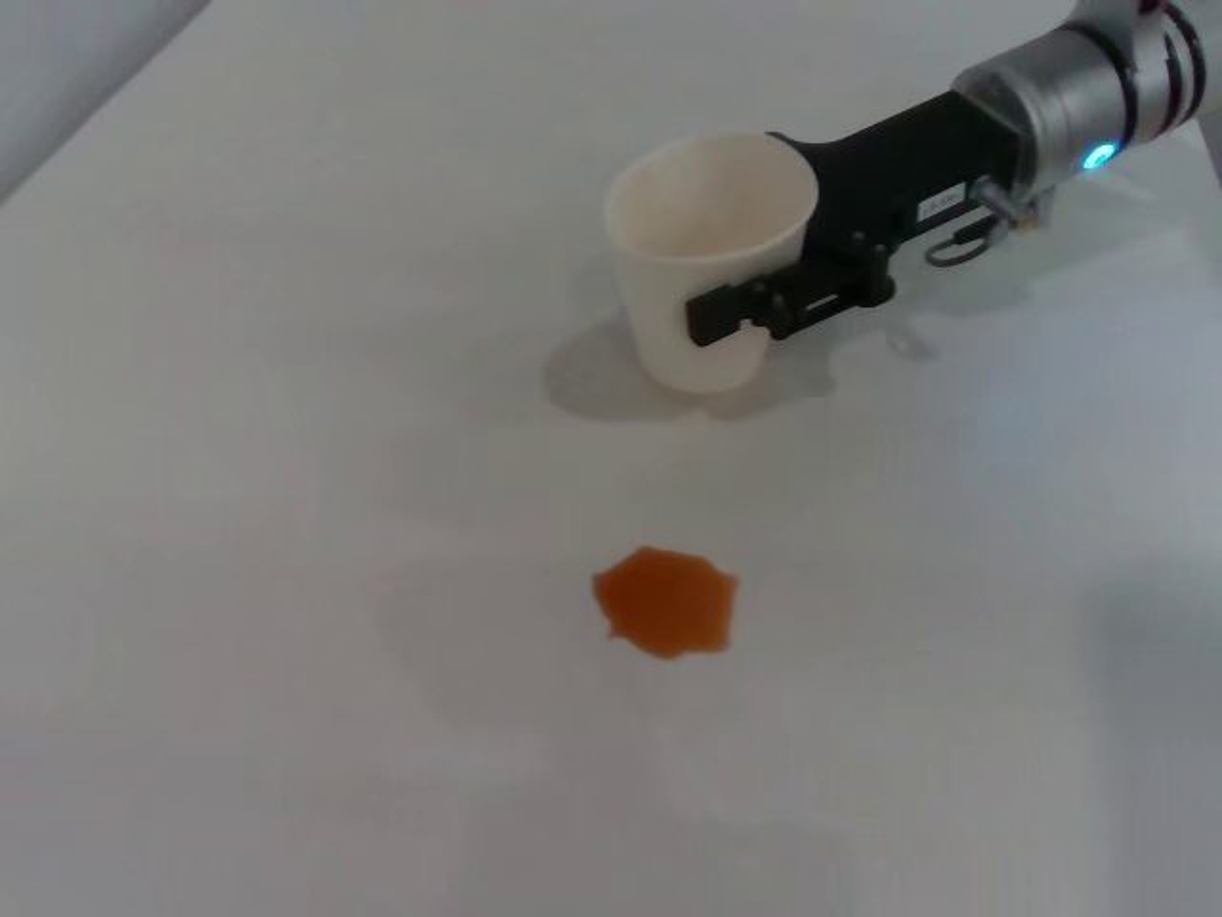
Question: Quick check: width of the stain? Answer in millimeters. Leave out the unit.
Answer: 47

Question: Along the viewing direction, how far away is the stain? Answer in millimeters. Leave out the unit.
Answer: 399

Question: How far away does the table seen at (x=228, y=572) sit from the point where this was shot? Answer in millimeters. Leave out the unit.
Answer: 406

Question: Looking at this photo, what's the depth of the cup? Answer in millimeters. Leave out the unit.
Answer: 407

